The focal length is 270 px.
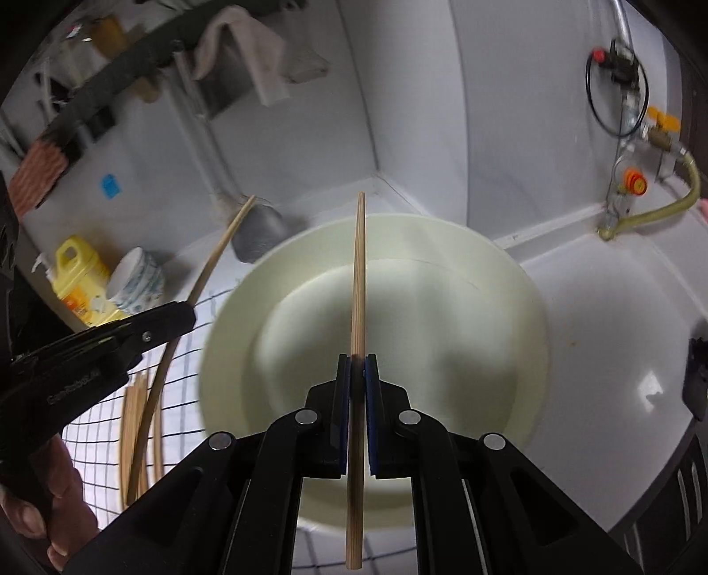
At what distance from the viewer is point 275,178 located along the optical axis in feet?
1.357

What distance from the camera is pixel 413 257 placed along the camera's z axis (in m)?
0.299

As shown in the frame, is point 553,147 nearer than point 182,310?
No

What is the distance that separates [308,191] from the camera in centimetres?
44.7

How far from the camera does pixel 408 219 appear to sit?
273 millimetres

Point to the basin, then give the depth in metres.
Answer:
(486, 318), 0.237 metres

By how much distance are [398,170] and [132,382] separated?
0.532m

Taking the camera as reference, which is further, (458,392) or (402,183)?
(402,183)

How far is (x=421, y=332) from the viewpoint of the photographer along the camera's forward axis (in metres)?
0.247

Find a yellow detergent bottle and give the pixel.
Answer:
(75,279)

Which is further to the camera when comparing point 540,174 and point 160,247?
point 160,247

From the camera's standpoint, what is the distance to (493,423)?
0.581ft

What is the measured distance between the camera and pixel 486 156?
7.86 inches

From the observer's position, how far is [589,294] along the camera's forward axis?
24.5 cm

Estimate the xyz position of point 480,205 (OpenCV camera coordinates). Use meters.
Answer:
(0.124, -0.096, 0.238)

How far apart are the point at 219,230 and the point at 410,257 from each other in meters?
0.350

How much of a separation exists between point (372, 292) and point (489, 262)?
0.124m

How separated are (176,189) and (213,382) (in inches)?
13.79

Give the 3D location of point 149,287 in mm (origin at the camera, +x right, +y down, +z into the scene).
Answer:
(-350, -24, 365)
